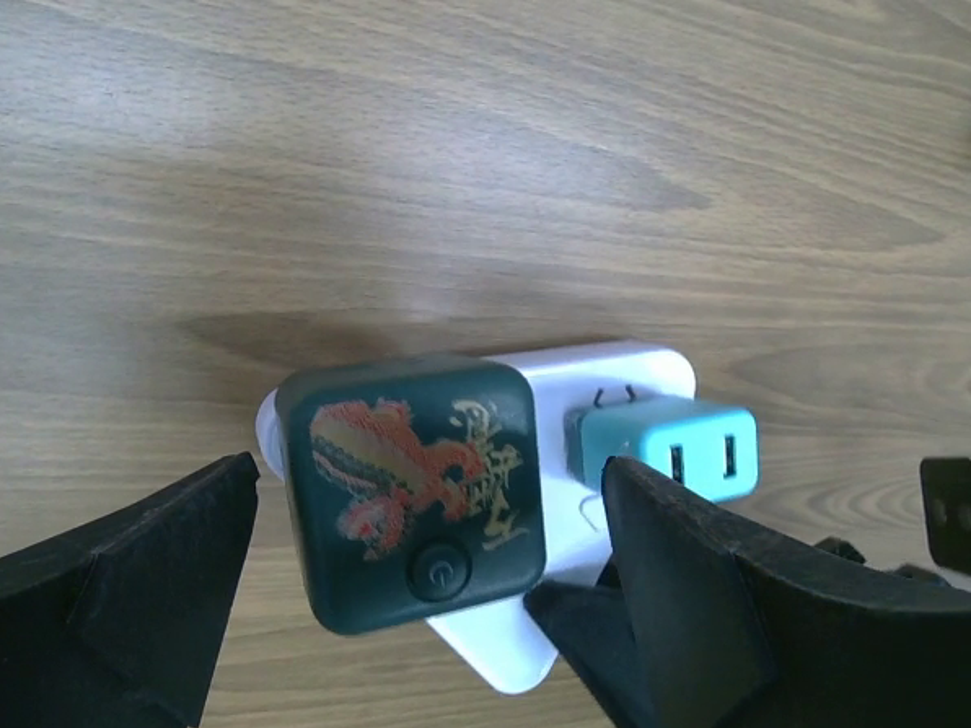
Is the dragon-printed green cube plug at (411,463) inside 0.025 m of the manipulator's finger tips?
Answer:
Yep.
